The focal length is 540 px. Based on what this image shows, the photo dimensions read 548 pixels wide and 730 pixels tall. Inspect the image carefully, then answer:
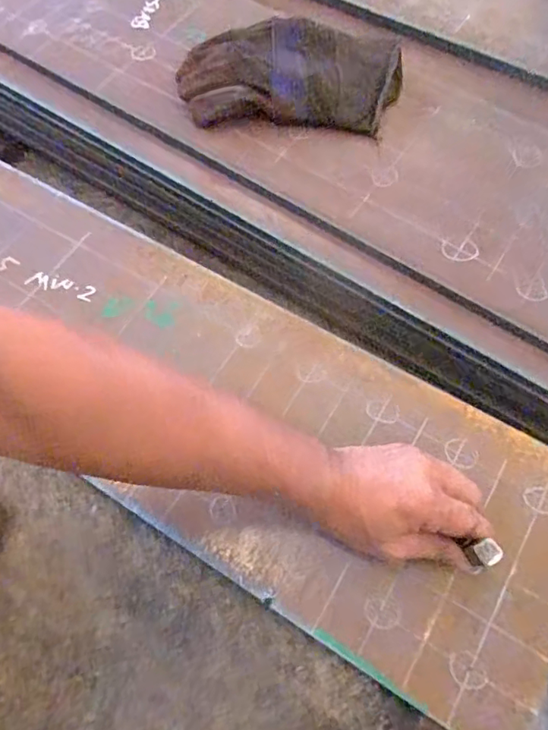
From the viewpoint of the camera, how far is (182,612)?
20.22 inches

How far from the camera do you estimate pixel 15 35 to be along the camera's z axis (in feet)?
2.097

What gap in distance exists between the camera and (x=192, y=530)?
42.9 cm

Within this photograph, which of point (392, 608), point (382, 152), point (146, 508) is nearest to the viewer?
point (392, 608)

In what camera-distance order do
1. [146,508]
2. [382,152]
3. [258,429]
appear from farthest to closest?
[382,152]
[146,508]
[258,429]

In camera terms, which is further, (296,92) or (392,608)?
(296,92)

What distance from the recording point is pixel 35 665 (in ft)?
1.652

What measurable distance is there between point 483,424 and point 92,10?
63.7cm

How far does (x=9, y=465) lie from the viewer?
578 mm

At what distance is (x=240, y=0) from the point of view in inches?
24.81

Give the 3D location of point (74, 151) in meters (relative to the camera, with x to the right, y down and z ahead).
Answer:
(-0.236, -0.253, 0.645)

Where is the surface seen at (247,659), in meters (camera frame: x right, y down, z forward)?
(-0.024, 0.271, 0.499)

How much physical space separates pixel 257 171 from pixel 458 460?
1.078 ft

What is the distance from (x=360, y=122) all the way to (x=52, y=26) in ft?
1.278

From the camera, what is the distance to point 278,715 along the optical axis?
0.479 meters

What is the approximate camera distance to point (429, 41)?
0.598 m

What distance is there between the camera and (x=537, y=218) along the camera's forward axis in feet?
1.655

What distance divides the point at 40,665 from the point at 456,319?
49.5 cm

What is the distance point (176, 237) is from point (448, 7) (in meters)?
0.400

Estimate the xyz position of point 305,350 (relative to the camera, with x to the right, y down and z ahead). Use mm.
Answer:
(28, -13, 481)

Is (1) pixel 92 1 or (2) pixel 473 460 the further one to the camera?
(1) pixel 92 1

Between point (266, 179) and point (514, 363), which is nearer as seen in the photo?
point (514, 363)

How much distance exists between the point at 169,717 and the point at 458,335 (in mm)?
424
